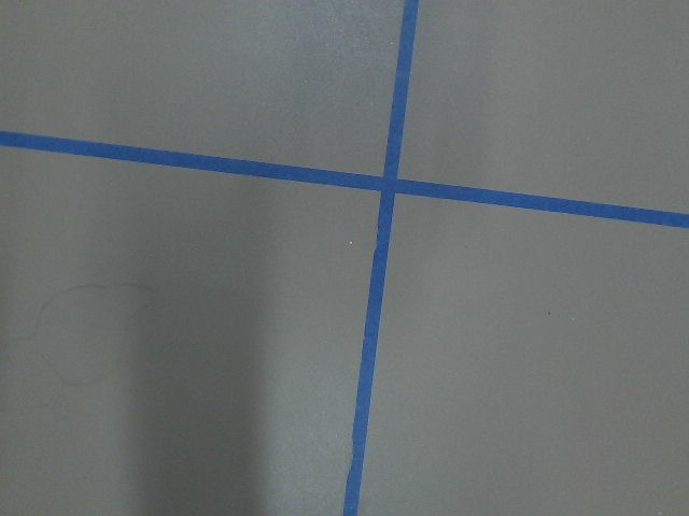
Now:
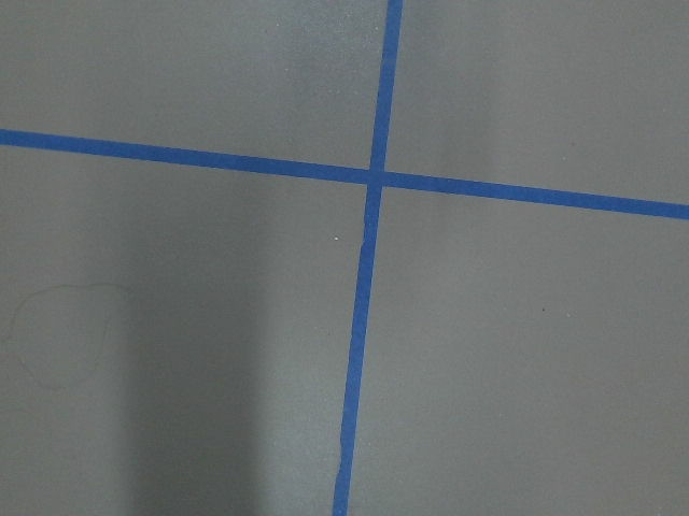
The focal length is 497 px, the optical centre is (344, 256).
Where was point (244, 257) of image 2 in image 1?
[262, 259]
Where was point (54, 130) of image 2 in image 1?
[81, 136]
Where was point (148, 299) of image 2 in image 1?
[168, 299]
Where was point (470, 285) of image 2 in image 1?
[479, 289]
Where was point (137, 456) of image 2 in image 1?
[155, 451]
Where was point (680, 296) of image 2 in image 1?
[680, 301]
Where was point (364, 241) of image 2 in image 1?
[377, 245]
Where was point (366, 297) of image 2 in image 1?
[379, 299]
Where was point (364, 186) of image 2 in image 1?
[378, 193]
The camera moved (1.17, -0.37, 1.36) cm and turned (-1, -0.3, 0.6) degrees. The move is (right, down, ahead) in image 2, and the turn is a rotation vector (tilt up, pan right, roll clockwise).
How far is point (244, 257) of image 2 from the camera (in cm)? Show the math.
In image 1: (262, 259)
Lens distortion: small
Without the rotation = (262, 259) rotated by (1, 0.3, -0.6) degrees = (265, 251)
Shift in x = 265 - 244 = 21 px
Pixels from centre = 265 - 344 = -79 px
Depth = (focal length * move right - pixels from centre * move ahead) / shift = (497 * 1.17 - (-79) * 1.36) / 21 = (581.49 - (-107.44)) / 21 = 688.93 / 21 = 32.8 cm
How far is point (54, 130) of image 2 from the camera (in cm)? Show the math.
In image 1: (81, 136)
Lens distortion: small
Without the rotation = (81, 136) rotated by (1, 0.3, -0.6) degrees = (82, 130)
Shift in x = 82 - 54 = 28 px
Pixels from centre = 82 - 344 = -262 px
Depth = (focal length * move right - pixels from centre * move ahead) / shift = (497 * 1.17 - (-262) * 1.36) / 28 = (581.49 - (-356.32)) / 28 = 937.81 / 28 = 33.5 cm
